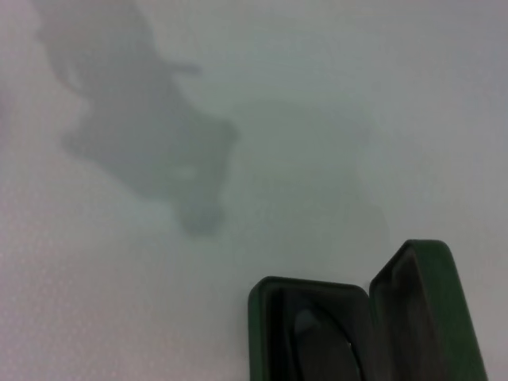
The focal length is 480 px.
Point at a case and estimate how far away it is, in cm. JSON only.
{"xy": [271, 317], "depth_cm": 19.7}
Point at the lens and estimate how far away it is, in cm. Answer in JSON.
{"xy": [315, 343], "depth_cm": 20.1}
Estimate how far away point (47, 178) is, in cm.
19.2
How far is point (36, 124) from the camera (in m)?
0.201
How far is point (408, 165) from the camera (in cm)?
29.1
